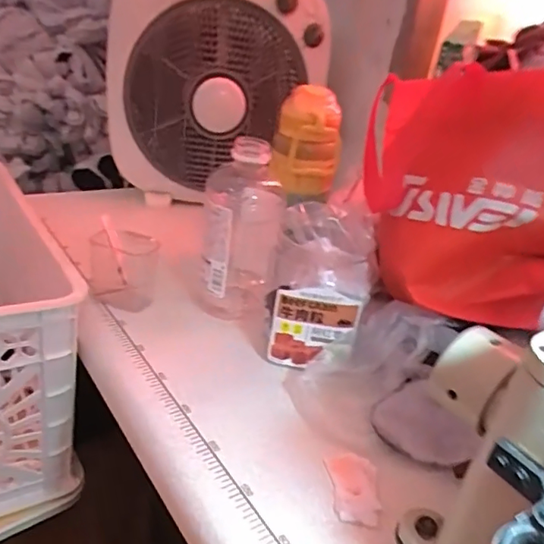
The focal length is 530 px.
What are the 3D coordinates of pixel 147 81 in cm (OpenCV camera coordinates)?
(-17.9, -27.2, 77.2)

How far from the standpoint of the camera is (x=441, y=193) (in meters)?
0.467

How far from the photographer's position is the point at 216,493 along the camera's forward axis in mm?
396

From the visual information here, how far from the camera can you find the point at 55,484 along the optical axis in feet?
1.986

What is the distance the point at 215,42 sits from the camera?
79.6cm

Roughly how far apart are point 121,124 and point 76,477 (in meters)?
0.654

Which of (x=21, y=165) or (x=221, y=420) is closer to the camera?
(x=221, y=420)

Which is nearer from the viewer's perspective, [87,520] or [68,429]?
[68,429]

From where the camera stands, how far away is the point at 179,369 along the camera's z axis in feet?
1.716

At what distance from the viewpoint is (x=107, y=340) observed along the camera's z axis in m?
0.559

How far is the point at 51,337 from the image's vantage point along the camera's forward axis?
0.520 metres

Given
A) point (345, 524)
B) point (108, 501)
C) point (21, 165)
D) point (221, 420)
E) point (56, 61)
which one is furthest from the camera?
point (56, 61)

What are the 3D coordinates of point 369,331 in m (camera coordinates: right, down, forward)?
(0.096, 0.060, 0.528)

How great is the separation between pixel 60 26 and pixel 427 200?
954 millimetres

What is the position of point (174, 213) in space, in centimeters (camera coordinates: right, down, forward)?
(-16.4, -9.7, 89.5)

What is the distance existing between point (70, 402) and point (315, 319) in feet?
0.966

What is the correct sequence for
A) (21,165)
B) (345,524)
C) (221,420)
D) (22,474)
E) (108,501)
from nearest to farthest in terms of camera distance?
(345,524) → (221,420) → (22,474) → (108,501) → (21,165)

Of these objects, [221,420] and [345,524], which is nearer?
[345,524]

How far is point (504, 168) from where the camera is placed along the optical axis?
16.73 inches

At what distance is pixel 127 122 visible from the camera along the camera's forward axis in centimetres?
96.9

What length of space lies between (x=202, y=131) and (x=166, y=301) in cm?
31.1

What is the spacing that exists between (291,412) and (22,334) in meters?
0.268

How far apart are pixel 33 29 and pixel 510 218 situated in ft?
3.150
